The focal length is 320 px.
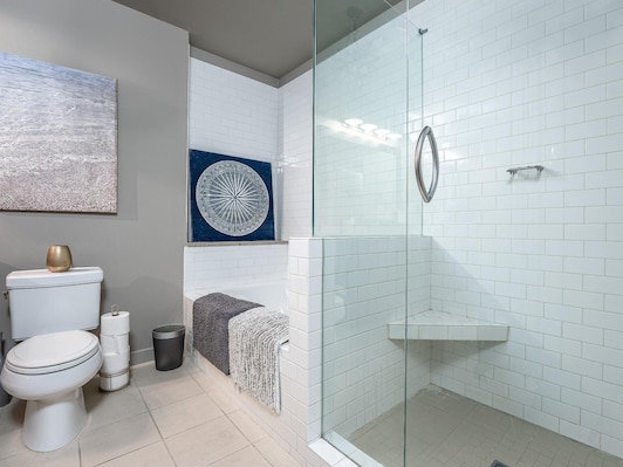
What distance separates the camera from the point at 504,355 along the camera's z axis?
1787mm

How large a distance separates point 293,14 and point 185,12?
83cm

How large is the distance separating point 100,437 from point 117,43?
2580 mm

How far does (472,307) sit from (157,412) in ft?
6.50

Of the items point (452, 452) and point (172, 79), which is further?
point (172, 79)

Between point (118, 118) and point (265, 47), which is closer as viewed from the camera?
point (118, 118)

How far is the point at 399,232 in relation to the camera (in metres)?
1.79

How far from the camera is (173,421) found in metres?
1.81

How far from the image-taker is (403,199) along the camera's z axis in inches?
71.1

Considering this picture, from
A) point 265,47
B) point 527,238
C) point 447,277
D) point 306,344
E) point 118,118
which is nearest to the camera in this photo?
point 306,344

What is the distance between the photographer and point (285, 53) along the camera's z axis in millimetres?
3071

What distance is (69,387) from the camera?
5.23ft

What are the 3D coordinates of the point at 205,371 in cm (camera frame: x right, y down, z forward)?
(-75, 100, 236)

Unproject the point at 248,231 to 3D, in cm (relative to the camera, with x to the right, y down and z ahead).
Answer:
(-61, -2, 321)

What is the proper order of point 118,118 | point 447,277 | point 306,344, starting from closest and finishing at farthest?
1. point 306,344
2. point 447,277
3. point 118,118

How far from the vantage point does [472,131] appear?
1.93 metres

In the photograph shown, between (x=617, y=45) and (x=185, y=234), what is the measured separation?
9.83ft

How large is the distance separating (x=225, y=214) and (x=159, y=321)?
105 centimetres

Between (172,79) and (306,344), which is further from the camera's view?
(172,79)

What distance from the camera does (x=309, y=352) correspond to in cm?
142

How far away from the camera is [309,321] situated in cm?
142

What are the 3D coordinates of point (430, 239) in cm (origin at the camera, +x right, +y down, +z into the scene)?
(82, 4, 212)

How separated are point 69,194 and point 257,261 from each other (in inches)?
59.7
